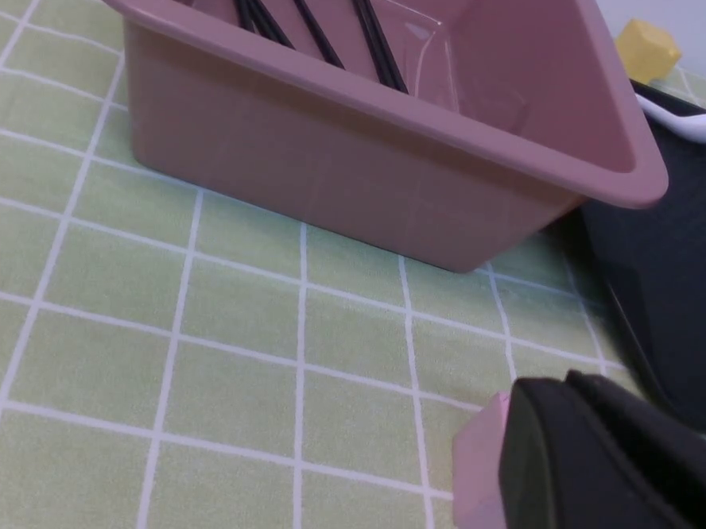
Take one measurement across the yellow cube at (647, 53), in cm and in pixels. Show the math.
Real size: about 4.6 cm
Edges: (621, 34), (669, 70)
Apparent size = sqrt((669 - 621)^2 + (70 - 34)^2) = 60 px
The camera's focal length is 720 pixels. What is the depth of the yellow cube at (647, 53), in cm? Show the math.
Depth = focal length * real size / apparent size = 720 * 4.6 / 60 = 55.2 cm
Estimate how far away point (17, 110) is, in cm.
30.4
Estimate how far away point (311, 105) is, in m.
0.255
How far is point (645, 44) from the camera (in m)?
0.545
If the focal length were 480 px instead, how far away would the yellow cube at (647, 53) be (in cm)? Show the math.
Depth = focal length * real size / apparent size = 480 * 4.6 / 60 = 36.8 cm
